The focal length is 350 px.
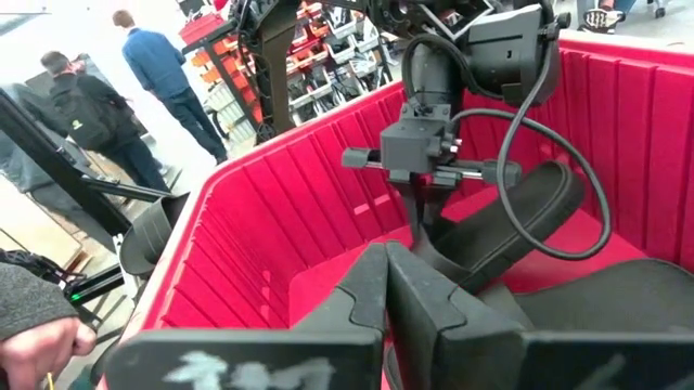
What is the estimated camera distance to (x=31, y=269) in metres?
0.72

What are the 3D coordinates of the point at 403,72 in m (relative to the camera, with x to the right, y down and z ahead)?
(0.056, -0.126, 0.350)

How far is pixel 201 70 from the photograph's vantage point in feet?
8.18

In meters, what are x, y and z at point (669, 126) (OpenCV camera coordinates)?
(0.234, -0.052, 0.254)

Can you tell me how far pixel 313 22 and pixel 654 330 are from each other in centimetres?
210.7

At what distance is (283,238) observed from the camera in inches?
19.74

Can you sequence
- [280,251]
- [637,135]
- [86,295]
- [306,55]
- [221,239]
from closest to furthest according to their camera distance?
[637,135] → [221,239] → [280,251] → [86,295] → [306,55]

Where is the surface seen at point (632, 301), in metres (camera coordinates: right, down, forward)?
(0.240, 0.087, 0.293)

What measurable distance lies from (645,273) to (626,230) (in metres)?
0.06

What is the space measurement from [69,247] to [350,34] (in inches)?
115.16

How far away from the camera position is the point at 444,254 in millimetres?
380

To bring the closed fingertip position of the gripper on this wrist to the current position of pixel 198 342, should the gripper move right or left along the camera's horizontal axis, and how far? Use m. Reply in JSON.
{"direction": "left", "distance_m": 0.025}

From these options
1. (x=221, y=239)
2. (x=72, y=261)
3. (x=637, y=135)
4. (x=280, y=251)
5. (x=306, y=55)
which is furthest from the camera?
(x=72, y=261)

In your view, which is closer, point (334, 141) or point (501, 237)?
point (501, 237)

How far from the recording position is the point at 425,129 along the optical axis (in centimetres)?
30.8

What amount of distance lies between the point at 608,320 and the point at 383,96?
1.048ft

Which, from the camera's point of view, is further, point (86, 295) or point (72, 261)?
point (72, 261)

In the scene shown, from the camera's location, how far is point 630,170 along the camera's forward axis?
12.15 inches

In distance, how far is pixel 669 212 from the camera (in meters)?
0.29

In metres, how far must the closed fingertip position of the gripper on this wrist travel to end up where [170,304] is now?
0.22

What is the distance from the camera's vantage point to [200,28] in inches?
90.82

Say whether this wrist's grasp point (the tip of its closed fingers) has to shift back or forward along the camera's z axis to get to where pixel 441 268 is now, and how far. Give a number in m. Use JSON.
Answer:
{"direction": "forward", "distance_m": 0.226}

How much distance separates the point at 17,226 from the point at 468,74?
3553 millimetres

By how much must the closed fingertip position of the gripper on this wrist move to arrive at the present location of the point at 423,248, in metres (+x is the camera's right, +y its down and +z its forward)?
(0.065, 0.032, 0.244)

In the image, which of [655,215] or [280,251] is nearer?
[655,215]

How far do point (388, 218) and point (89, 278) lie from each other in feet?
2.30

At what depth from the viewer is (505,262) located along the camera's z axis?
1.052 feet
